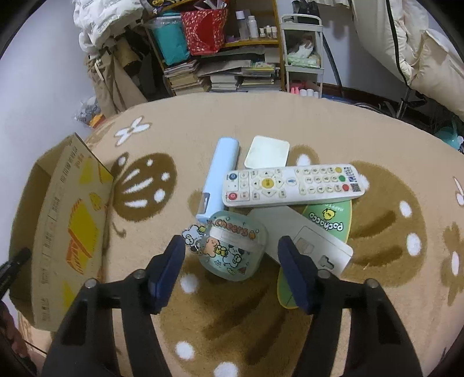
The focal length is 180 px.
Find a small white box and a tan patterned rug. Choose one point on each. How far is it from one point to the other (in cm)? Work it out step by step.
Small white box: pixel (267, 152), depth ≈ 19.7 cm
Tan patterned rug: pixel (232, 319), depth ≈ 13.3 cm
Difference in the image plane ≈ 16.5 cm
Depth difference = 19.7 − 13.3 = 6.4 cm
Straight-line distance = √(difference in the image plane² + depth difference²) = √(16.5² + 6.4²) = 17.7 cm
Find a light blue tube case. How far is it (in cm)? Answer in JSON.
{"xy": [220, 174], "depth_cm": 19.1}
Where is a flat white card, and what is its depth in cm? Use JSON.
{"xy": [302, 241], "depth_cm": 14.1}
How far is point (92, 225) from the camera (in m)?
0.178
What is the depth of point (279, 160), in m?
0.189
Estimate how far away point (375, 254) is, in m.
0.128
